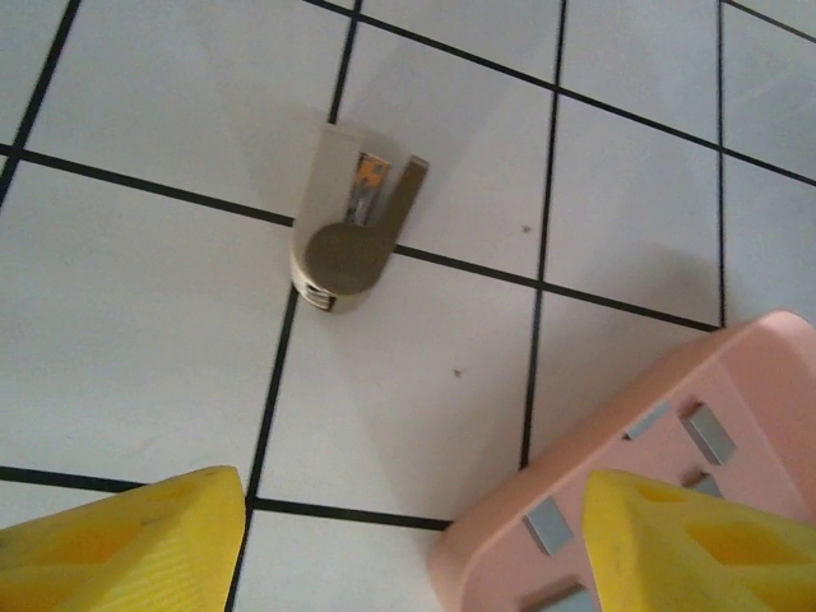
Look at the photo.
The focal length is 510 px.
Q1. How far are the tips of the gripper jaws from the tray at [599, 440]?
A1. 10.0 cm

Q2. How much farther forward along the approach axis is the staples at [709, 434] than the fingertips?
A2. 10.3 cm

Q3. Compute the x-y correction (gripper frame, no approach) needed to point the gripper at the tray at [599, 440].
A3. 6.4 cm to the right and 4.3 cm down

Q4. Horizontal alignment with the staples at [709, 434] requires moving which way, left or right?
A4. right

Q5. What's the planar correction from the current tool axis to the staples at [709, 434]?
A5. 13.1 cm to the right and 7.4 cm down

